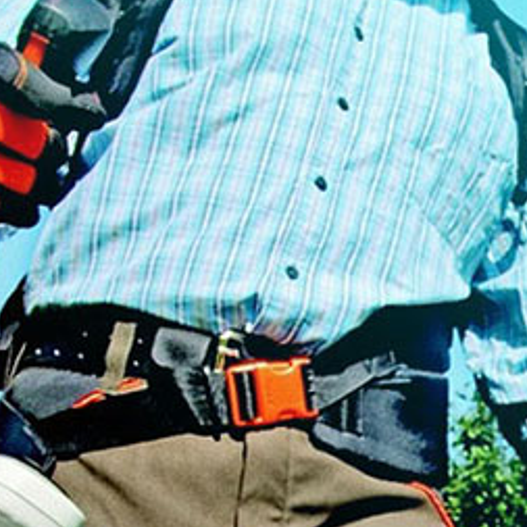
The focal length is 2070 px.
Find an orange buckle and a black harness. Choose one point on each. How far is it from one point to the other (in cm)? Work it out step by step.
Orange buckle: at (269, 392), depth ≈ 184.6 cm
Black harness: at (230, 369), depth ≈ 184.3 cm
Offset in the image plane ≈ 4.1 cm
Depth offset = 184.6 − 184.3 = 0.3 cm
Straight-line distance = √(offset in the image plane² + depth offset²) = √(4.1² + 0.3²) = 4.1 cm
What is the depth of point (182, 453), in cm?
184.5
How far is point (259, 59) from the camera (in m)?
1.944
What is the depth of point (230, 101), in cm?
192.0
